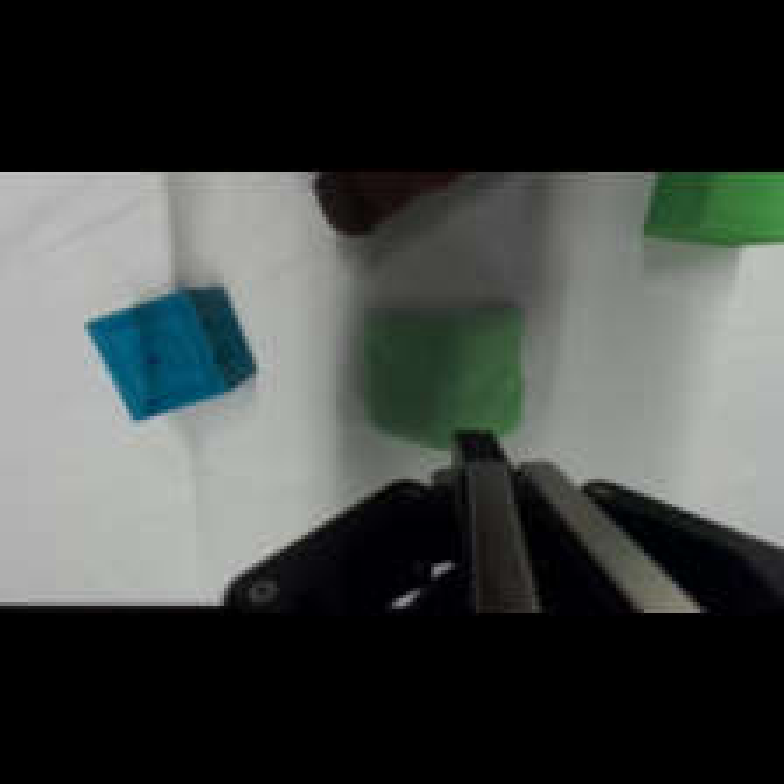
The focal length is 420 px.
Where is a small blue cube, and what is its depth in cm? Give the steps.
Position in the image: (183, 348)
Edge pixels: (156, 301), (190, 404)
Apparent size = sqrt((190 - 156)**2 + (404 - 301)**2) = 108 px
Real size ~ 5.6 cm
Distance from the camera = focal length * real size / apparent size = 420 * 5.6 / 108 = 21.8 cm
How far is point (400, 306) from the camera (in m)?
0.27
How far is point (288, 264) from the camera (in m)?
0.26
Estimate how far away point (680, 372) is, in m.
0.28
